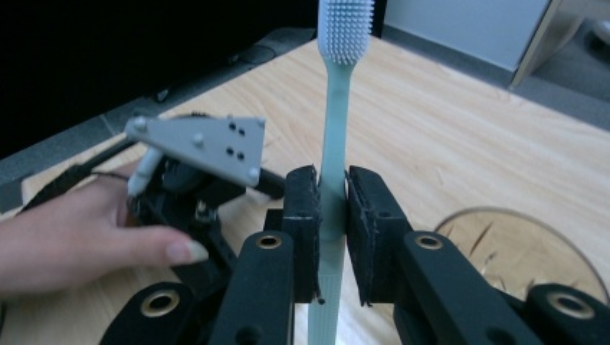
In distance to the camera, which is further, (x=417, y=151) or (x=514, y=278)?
(x=417, y=151)

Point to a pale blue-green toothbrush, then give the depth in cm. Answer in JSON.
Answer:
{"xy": [335, 166], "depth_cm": 9.8}

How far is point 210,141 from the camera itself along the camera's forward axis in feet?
0.561

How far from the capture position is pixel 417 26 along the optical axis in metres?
1.602

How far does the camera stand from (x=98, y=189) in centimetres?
20.6

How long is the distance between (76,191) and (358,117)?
0.295 metres

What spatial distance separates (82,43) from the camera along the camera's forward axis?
45.61 inches

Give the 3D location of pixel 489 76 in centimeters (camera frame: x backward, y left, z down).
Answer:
(-148.1, -88.4, -45.5)

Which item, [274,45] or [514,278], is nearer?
[514,278]

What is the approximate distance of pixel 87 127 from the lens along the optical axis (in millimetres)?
1494

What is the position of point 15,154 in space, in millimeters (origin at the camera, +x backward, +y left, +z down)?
(-1313, 1222, -75)

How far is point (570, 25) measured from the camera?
1.482m

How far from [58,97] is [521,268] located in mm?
1540

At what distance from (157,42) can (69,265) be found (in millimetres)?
1404

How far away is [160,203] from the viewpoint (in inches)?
7.61

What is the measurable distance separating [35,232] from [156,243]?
7.7 centimetres

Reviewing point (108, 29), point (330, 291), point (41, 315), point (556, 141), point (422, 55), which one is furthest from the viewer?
point (422, 55)

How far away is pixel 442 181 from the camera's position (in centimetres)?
31.3
